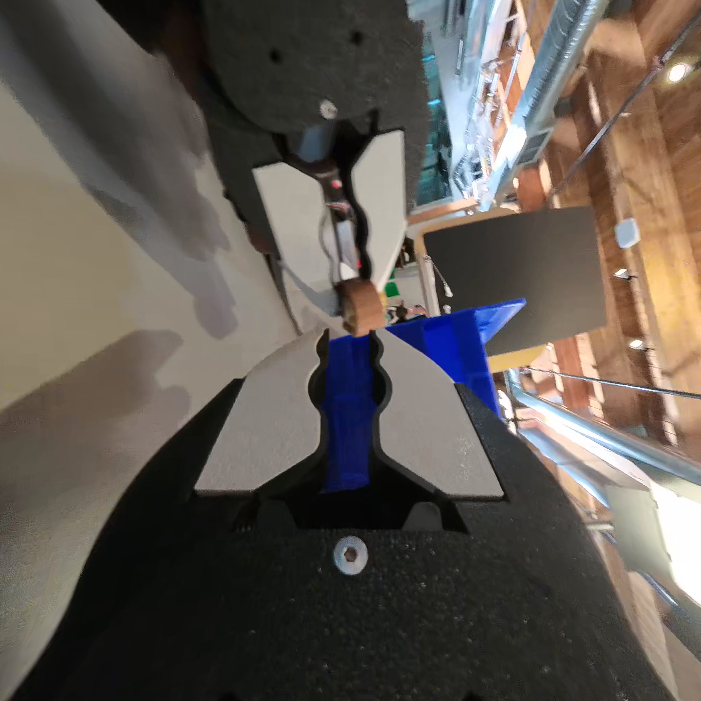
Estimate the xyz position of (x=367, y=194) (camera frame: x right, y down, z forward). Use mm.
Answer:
(8, -75, 142)

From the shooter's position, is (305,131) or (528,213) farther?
(528,213)

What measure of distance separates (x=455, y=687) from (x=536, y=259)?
76.1cm

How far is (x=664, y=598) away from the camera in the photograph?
339.1 cm

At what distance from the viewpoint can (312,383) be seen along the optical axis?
0.096 meters

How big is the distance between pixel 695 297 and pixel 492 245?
354.6 cm

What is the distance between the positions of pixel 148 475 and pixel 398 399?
0.213 ft

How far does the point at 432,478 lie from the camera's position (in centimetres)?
6.7

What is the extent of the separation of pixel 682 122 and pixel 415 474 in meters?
4.307

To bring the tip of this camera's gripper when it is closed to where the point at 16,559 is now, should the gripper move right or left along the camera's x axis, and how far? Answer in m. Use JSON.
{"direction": "left", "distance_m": 0.099}

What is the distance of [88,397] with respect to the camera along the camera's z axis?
4.46 inches

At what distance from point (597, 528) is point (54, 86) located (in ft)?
3.175

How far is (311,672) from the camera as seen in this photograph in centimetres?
3.8

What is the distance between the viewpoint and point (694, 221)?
2.633 meters

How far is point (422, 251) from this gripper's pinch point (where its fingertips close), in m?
0.540

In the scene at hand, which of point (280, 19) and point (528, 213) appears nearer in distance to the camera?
point (280, 19)

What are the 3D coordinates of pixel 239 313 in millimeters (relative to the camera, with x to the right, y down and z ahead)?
(-83, -28, 219)

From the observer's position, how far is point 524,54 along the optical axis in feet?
13.628

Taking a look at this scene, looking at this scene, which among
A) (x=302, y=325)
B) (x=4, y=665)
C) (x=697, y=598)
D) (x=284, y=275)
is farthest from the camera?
(x=697, y=598)

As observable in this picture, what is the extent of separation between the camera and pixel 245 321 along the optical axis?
0.225m

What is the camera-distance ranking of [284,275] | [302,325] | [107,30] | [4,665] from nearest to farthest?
[4,665], [107,30], [284,275], [302,325]

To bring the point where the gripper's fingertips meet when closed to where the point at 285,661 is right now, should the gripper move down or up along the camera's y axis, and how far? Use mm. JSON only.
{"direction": "down", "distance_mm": 50}

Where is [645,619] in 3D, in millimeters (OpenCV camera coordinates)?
(4204, 3824, 4188)

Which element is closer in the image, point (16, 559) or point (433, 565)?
point (433, 565)

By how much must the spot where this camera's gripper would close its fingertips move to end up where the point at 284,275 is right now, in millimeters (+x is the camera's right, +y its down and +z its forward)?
(-64, -65, 144)

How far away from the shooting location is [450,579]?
4.7 centimetres

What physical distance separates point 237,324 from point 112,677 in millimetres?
194
